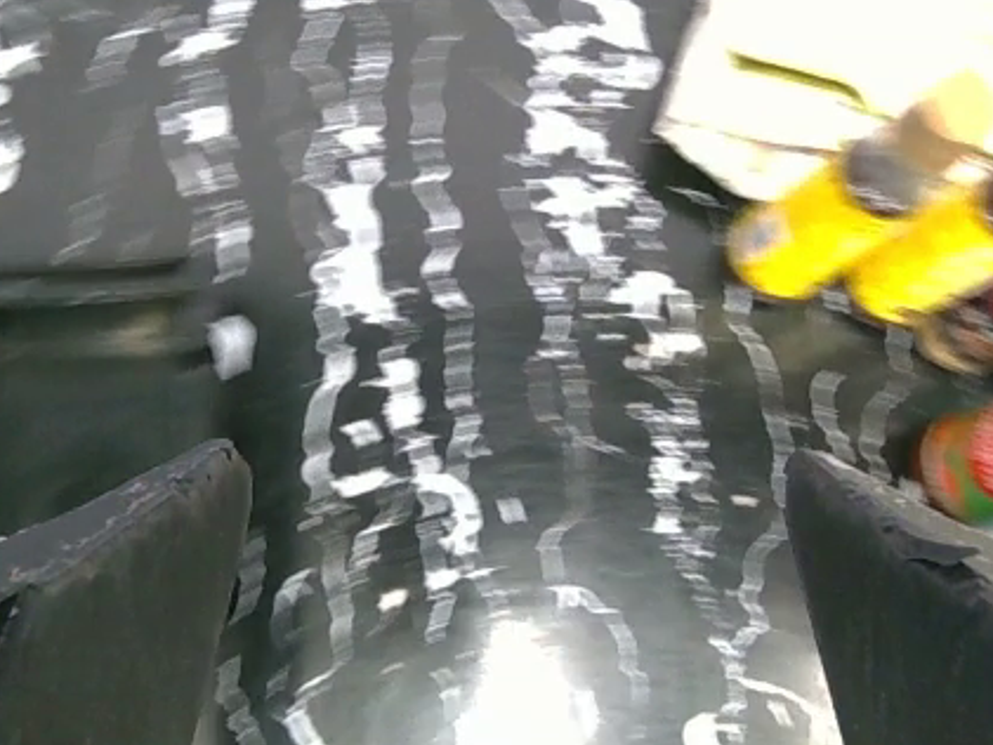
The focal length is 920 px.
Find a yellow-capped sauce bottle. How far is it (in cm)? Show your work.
Position in the image: (800, 241)
Edges: (844, 152), (895, 231)
Span in pixels = √((895 − 844)² + (231 − 152)²) = 94 px
Actual span ≈ 3.5 cm
Distance = focal length × actual span ÷ span in pixels = 920 × 3.5 ÷ 94 = 34.3 cm
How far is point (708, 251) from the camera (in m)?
0.425
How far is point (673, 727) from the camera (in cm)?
37.1
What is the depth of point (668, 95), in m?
0.442
